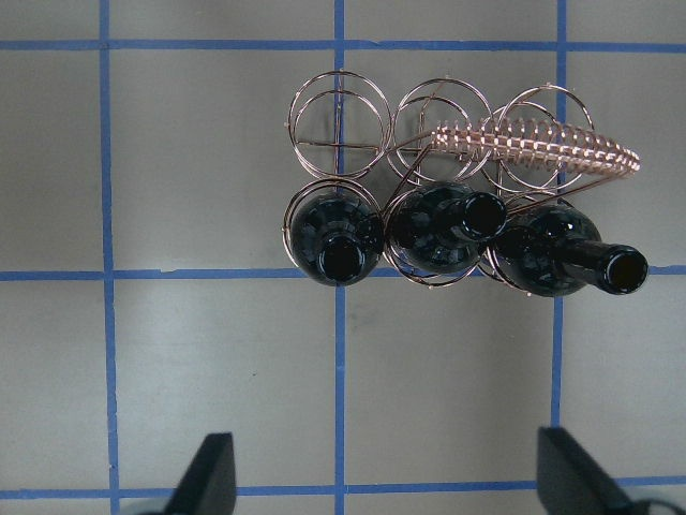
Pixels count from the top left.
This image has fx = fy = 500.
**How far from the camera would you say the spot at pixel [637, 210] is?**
about 53.4 cm

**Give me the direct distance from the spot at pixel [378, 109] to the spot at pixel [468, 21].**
about 13.1 cm

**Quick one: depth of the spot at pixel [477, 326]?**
about 53.4 cm

